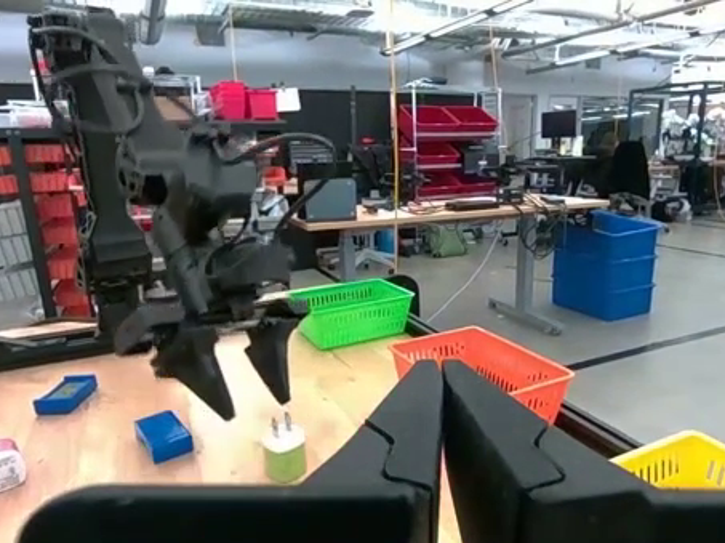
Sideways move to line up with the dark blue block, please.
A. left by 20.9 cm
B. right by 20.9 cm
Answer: A
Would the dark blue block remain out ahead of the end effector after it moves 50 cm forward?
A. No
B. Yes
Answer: A
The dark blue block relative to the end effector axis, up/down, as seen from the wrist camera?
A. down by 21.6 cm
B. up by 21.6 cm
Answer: A
